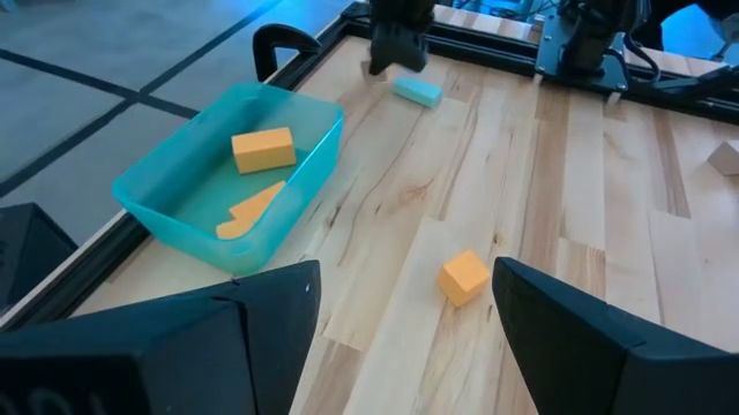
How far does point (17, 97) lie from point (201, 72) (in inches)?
33.31

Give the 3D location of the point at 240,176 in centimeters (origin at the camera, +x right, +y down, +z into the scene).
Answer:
(-14.0, -3.6, 39.5)

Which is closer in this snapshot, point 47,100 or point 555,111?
point 555,111

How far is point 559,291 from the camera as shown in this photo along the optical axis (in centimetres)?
8.1

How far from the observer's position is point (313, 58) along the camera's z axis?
1.760ft

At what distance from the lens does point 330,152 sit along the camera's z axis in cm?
37.8

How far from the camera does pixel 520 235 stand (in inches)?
14.41

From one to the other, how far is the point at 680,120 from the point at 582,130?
0.15 meters

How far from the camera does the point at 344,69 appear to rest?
0.54 meters

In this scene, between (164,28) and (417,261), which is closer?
(417,261)

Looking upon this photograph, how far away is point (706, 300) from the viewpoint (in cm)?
33.0

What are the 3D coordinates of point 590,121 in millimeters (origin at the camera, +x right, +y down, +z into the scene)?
(290, -120, 495)

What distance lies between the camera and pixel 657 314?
12.56 inches

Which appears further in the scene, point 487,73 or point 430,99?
point 487,73

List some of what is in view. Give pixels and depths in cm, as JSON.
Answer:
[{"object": "translucent glossy teal plastic bin", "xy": [173, 197], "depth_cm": 35.0}]

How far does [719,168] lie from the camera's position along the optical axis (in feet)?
1.45

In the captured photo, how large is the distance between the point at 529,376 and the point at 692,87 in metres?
0.61

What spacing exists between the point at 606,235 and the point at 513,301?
34.1cm
